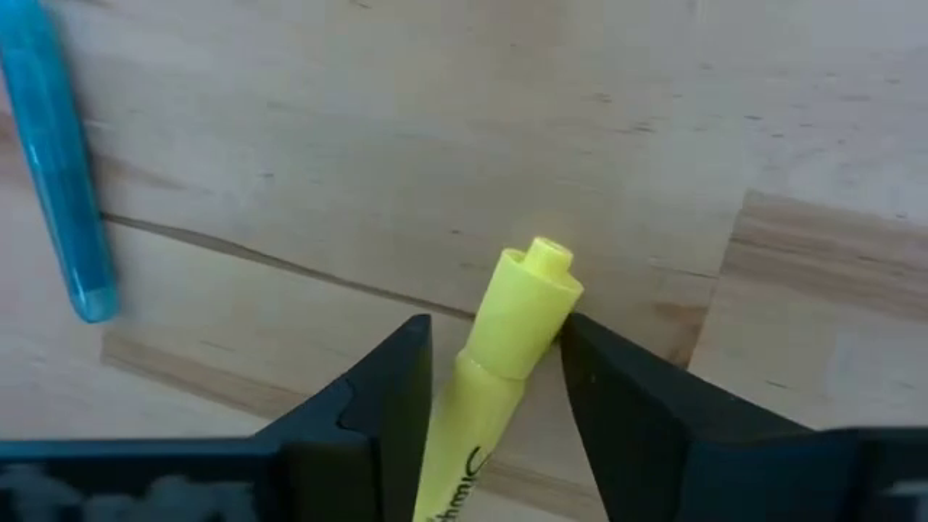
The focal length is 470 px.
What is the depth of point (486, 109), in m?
0.104
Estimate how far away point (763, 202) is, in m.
0.096
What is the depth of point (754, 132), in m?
0.095
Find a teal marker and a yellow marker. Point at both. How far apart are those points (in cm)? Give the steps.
Teal marker: at (58, 160), depth ~ 12.0 cm
Yellow marker: at (511, 337), depth ~ 10.1 cm
Offset in the image plane ~ 12.2 cm
Depth offset = 12.0 - 10.1 = 1.9 cm
Straight-line distance = sqrt(offset in the image plane**2 + depth offset**2) = sqrt(12.2**2 + 1.9**2) = 12.3 cm
